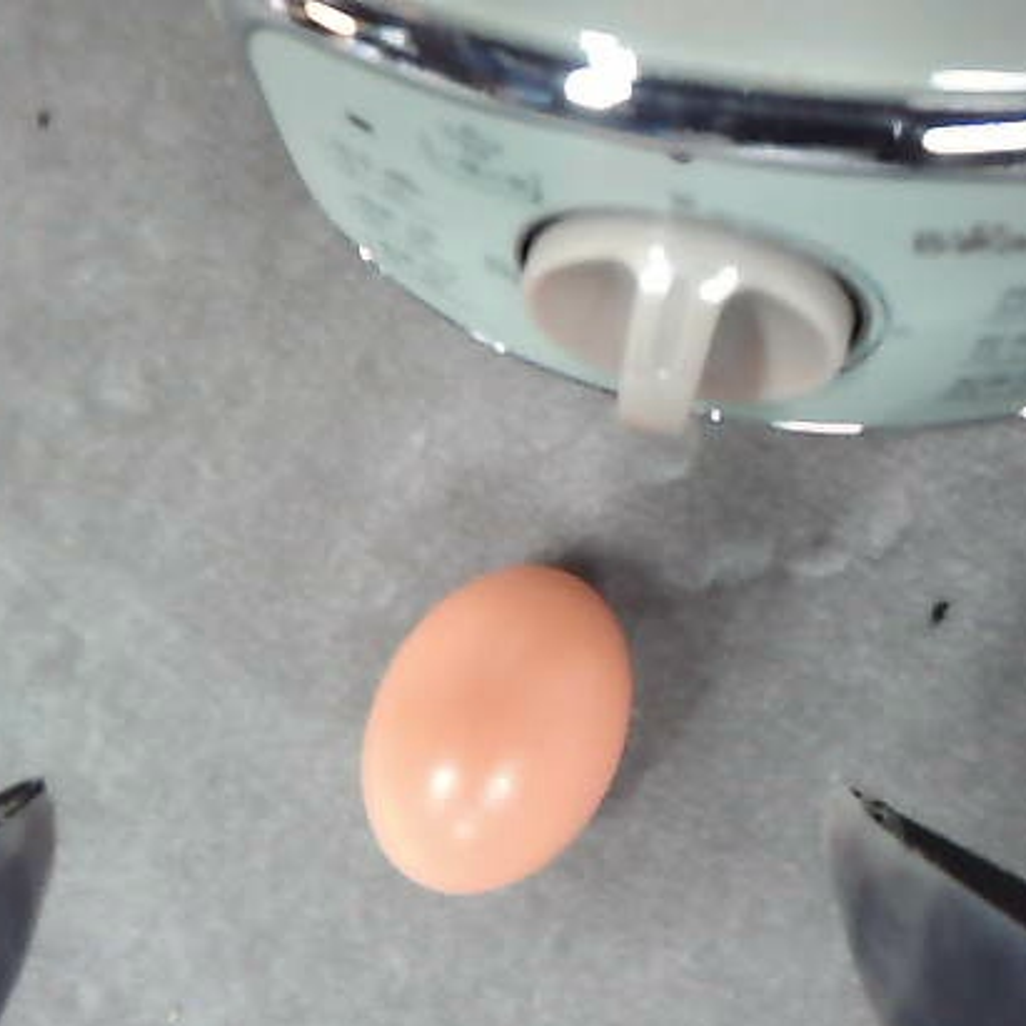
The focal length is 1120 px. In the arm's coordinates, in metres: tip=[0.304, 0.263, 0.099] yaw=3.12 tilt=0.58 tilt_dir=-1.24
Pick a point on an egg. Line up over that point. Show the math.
Egg: at (498, 732)
Going straight down, the gripper lands at: (525, 808)
Error right in the image ≈ -0.004 m
Error up in the image ≈ 0.012 m
Image right, in the arm's axes = (cos(yaw), sin(yaw)) = (cos(3.12), sin(3.12)) = (-1.000, 0.022)
Image up, in the arm's axes = (-sin(yaw), cos(yaw)) = (-0.022, -1.000)
Move = error right × image right + error up × image up = -0.004 × (-1.000, 0.022) + 0.012 × (-0.022, -1.000) = (0.004, -0.012) m
New position = tip + move = (0.304, 0.263) + (0.004, -0.012) = (0.308, 0.251) m
Distance to move = √(0.004² + (-0.012)²) = 0.013 m
Lined up to begin with (within 0.02 m)? 0.013 < 0.02, so yes
